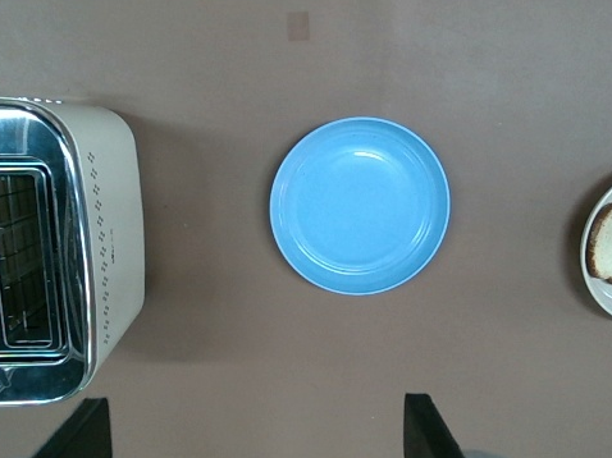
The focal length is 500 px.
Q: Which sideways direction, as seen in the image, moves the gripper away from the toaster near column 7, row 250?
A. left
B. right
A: B.
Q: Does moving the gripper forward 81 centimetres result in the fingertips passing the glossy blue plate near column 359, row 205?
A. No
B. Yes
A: B.
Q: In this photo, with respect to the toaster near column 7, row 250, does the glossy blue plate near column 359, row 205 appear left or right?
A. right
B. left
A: A.
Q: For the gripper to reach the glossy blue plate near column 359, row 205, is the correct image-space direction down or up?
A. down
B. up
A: B.
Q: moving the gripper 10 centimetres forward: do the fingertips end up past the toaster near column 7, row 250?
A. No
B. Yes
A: A.
